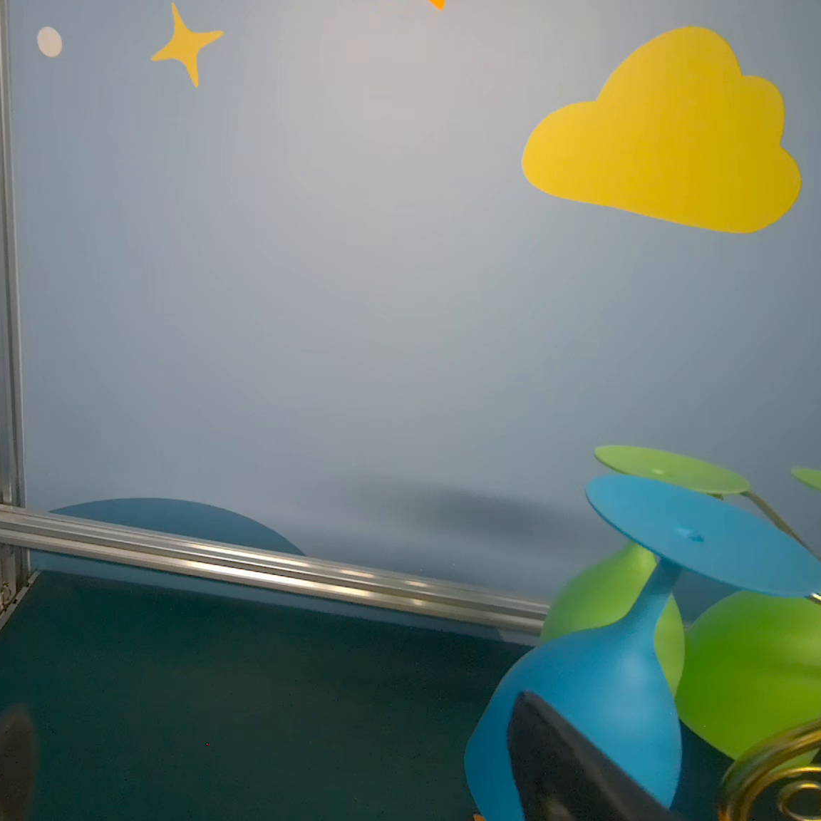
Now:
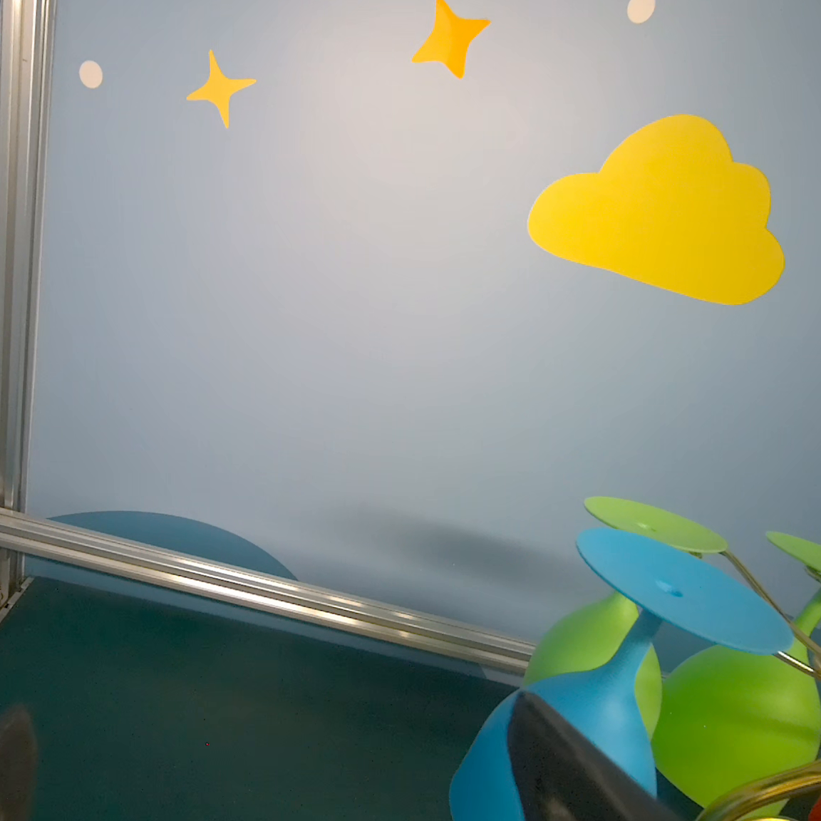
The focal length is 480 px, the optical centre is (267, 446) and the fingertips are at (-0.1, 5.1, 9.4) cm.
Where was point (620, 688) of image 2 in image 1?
[639, 643]
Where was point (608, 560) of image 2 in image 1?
[623, 510]
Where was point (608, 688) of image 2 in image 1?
[626, 644]
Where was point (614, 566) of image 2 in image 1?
[629, 516]
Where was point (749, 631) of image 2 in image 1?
[776, 573]
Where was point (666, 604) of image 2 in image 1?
[687, 551]
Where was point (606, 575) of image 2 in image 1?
[620, 525]
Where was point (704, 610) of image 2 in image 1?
[727, 554]
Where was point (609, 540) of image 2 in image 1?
[623, 488]
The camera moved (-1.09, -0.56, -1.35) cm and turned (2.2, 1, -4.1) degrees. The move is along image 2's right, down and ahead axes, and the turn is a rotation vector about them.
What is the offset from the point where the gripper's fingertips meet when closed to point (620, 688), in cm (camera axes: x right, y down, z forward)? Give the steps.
Match in image 1: (639, 643)
Lens distortion: small
Without the rotation = (639, 643) rotated by (-2.2, -1, 4.1) degrees = (617, 688)
Disparity in x = 617 − 620 = -3 px, too small to triangulate
Depth by eye ≈ 22.6 cm
Right of the camera ≈ 16.6 cm
Down from the camera ≈ 10.6 cm
Offset = (right, down, depth) − fingertips = (16.6, 10.6, 22.6) − (-0.1, 5.1, 9.4) = (16.7, 5.5, 13.2) cm
Between the fingers? no
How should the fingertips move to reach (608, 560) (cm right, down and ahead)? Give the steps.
Match in image 1: (623, 510)
Lens distortion: small, but non-square pixels can throw off triangulation
Depth by eye ≈ 20.9 cm
Right of the camera ≈ 14.9 cm
Down from the camera ≈ 4.6 cm
Offset = (right, down, depth) − fingertips = (14.9, 4.6, 20.9) − (-0.1, 5.1, 9.4) = (15.0, -0.5, 11.5) cm
Between the fingers? no
